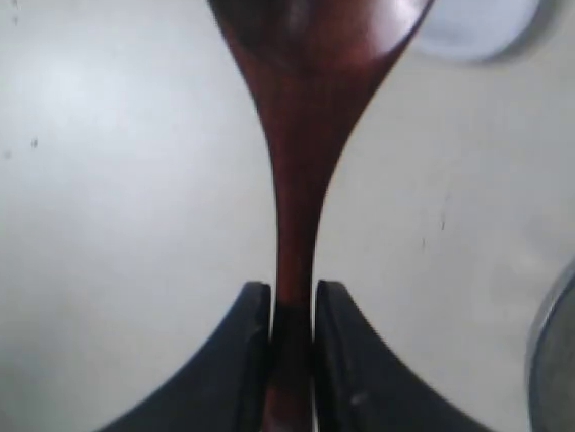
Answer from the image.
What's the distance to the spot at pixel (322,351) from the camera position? approx. 10.1 centimetres
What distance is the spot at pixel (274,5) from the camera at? approx. 7.2 centimetres
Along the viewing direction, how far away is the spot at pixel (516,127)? approx. 24.3 centimetres
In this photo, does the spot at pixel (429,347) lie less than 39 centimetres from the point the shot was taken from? yes
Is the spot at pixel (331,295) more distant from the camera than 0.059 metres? yes
